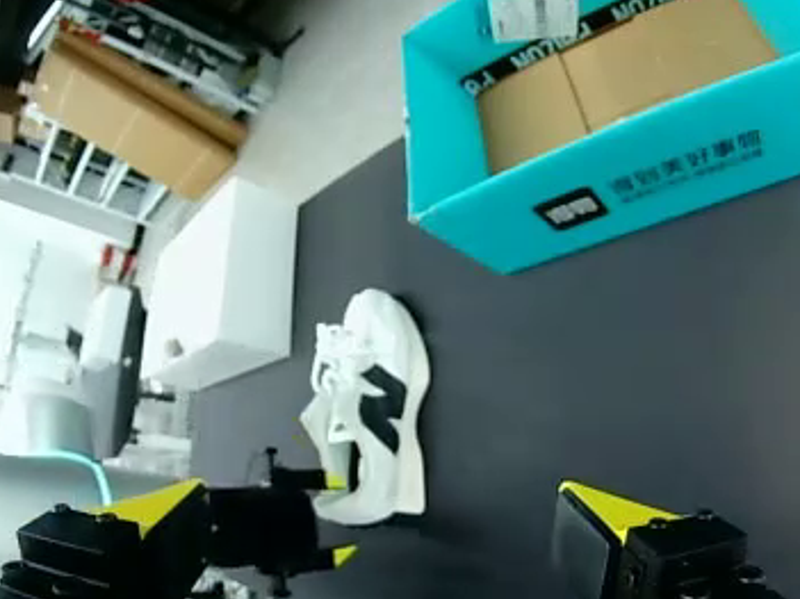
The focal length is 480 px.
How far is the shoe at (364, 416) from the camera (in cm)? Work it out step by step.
Actual size ≈ 27.7 cm
Opposite edges: (361, 523), (369, 290)
Size in the image = sqrt((369 - 361)^2 + (523 - 290)^2) = 233 px
Depth = focal length * actual size / size in the image = 480 * 27.7 / 233 = 57.1 cm
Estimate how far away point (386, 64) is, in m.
2.27
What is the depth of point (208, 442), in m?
0.94
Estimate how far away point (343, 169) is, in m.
2.27
